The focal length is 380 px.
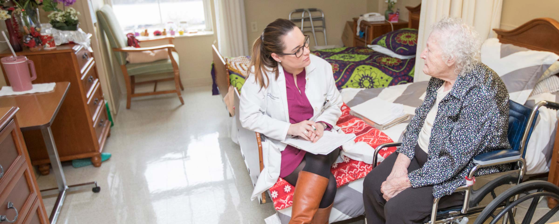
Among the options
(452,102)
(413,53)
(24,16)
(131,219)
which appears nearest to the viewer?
(452,102)

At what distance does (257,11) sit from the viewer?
4.90 metres

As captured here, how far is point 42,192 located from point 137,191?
22.0 inches

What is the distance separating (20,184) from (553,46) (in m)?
2.92

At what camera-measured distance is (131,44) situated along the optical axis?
4.06 m

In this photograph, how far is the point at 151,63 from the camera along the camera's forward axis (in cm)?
396

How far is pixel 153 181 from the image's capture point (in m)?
2.58

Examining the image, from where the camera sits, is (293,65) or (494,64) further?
(494,64)

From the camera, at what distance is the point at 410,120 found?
2.29 metres

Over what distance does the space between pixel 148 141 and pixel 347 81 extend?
176 centimetres

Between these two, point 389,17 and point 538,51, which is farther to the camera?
point 389,17

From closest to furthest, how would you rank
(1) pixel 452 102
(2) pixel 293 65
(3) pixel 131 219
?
1. (1) pixel 452 102
2. (2) pixel 293 65
3. (3) pixel 131 219

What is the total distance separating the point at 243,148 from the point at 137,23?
311cm

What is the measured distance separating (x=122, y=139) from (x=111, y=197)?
0.93 metres

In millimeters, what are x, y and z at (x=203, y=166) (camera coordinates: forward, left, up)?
(2746, 549, -396)

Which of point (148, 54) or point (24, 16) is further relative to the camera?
point (148, 54)

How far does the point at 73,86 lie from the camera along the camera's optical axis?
2582mm

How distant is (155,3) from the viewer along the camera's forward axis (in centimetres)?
463

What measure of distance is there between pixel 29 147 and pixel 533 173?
315 centimetres

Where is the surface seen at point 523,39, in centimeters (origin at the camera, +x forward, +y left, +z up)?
(258, -166, 49)

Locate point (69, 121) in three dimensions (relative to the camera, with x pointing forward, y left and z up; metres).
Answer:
(2.64, 1.45, -0.07)

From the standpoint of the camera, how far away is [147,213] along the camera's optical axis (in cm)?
223

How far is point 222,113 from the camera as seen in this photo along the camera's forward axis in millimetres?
3787
